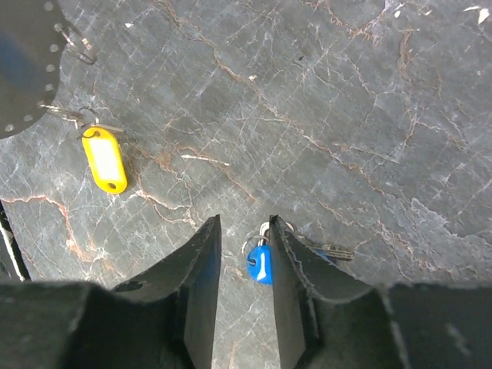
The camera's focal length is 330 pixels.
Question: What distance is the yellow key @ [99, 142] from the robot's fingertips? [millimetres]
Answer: 110

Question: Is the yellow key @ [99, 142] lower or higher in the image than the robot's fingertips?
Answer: higher

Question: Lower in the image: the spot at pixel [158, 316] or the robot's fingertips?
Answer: the spot at pixel [158, 316]

